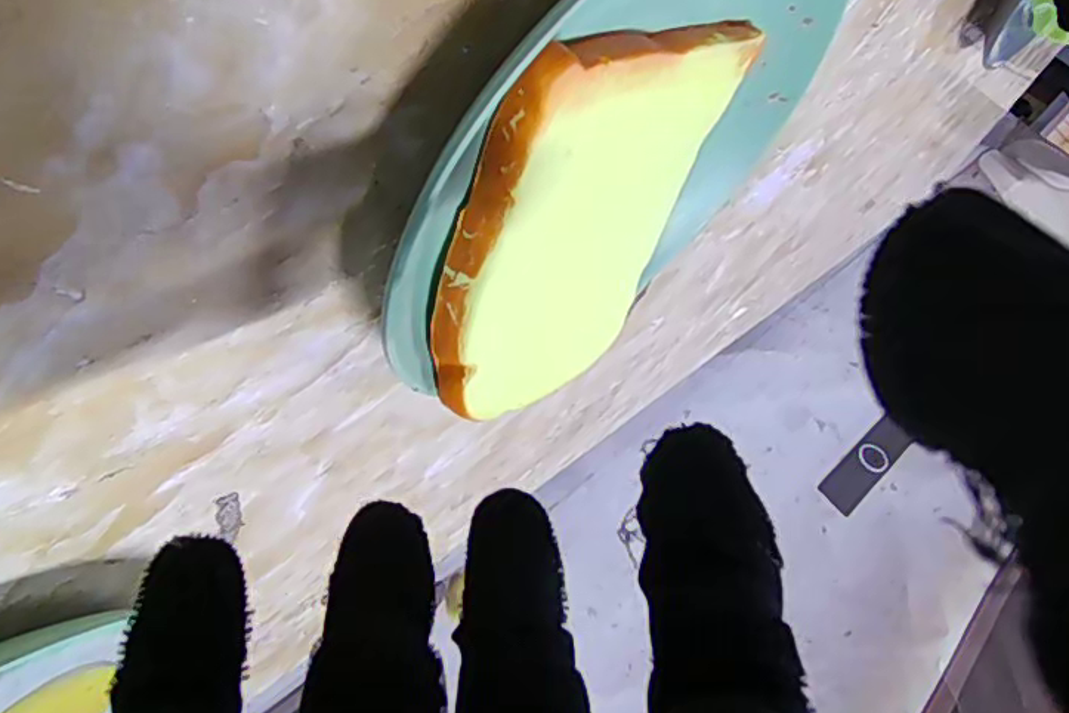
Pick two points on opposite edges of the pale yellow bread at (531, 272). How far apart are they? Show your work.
True span ≈ 12.4 cm
Opposite edges: (461, 414), (651, 34)
Span in the image = √((651 - 461)² + (414 - 34)²) = 425 px
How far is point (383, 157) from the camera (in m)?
0.18
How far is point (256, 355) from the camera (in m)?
0.21
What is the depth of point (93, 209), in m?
0.14
